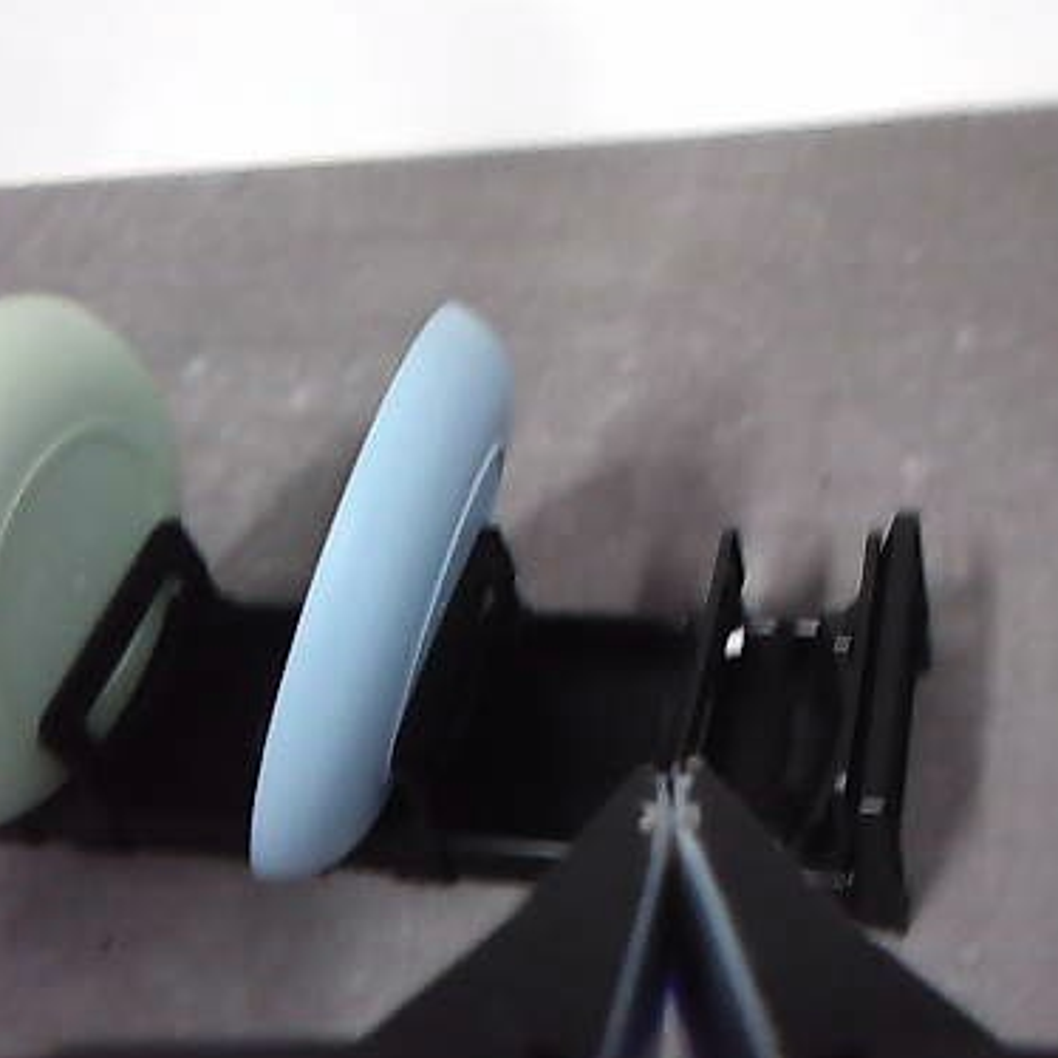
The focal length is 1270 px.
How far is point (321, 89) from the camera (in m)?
0.810
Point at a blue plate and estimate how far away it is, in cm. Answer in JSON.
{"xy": [420, 487], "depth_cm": 35.7}
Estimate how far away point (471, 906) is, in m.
0.465
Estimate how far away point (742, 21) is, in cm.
72.7
